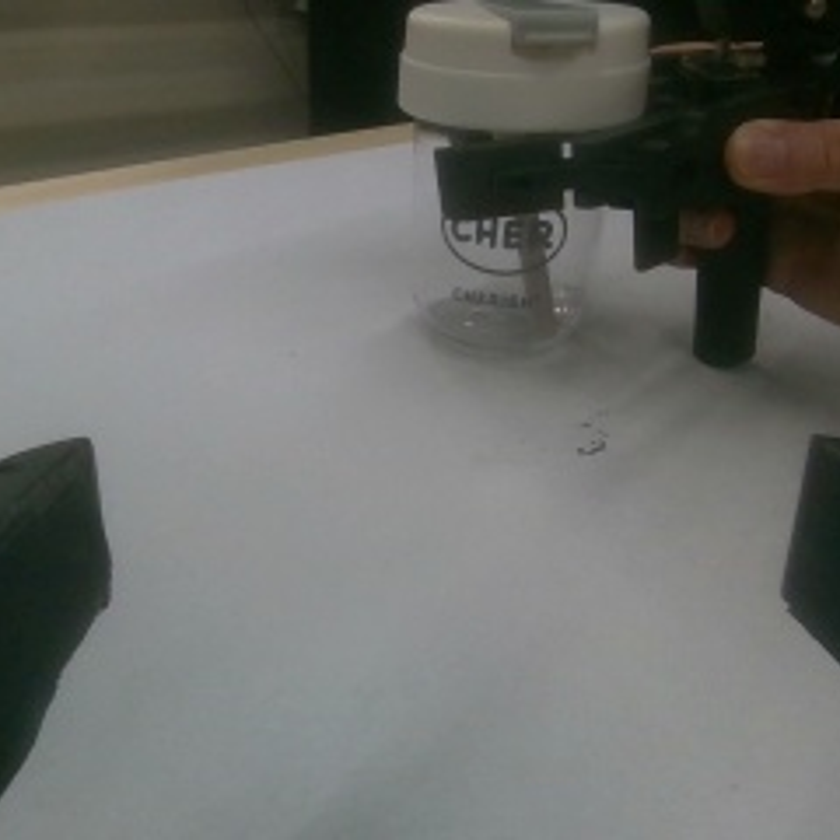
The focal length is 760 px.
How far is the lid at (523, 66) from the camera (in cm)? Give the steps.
Actual size ≈ 7.8 cm
Edges: (400, 66), (645, 66)
Size in the image = 645 − 400 = 245 px
Distance = focal length × actual size / size in the image = 760 × 7.8 / 245 = 24.2 cm
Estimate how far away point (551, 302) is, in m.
0.282
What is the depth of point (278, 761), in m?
0.156
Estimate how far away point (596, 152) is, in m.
0.225
